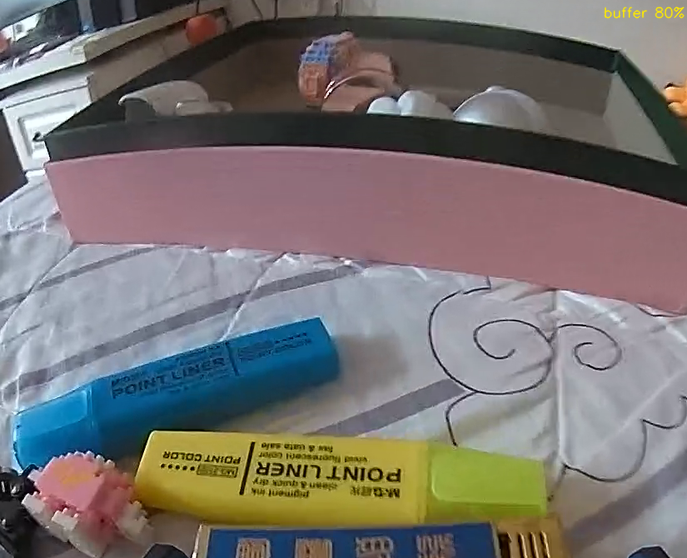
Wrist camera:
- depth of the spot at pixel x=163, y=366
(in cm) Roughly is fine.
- From the lens, the spot at pixel x=163, y=366 is about 14 centimeters away.
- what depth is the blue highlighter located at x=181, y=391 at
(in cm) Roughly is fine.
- The range from the camera to the blue highlighter located at x=181, y=391 is 13 centimeters.
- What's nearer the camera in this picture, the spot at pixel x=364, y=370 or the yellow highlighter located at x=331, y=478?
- Comparing the spot at pixel x=364, y=370 with the yellow highlighter located at x=331, y=478, the nearer to the camera is the yellow highlighter located at x=331, y=478.
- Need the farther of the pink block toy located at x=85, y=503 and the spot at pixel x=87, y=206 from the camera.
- Of the pink block toy located at x=85, y=503 and the spot at pixel x=87, y=206, the more distant from the viewpoint is the spot at pixel x=87, y=206.
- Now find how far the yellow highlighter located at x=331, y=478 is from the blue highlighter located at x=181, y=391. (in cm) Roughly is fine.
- The yellow highlighter located at x=331, y=478 lies at a distance from the blue highlighter located at x=181, y=391 of about 5 centimeters.
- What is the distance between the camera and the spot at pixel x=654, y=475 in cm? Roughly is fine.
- The spot at pixel x=654, y=475 appears at a camera distance of 11 centimeters.
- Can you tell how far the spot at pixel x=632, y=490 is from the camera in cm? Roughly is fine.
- The camera is separated from the spot at pixel x=632, y=490 by 11 centimeters.
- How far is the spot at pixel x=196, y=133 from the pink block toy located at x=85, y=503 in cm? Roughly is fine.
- The actual distance between the spot at pixel x=196, y=133 and the pink block toy located at x=85, y=503 is close to 13 centimeters.
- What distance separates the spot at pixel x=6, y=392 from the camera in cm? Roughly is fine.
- The spot at pixel x=6, y=392 is at a depth of 15 centimeters.
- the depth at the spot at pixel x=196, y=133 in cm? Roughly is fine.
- From where the picture was taken, the spot at pixel x=196, y=133 is about 18 centimeters away.
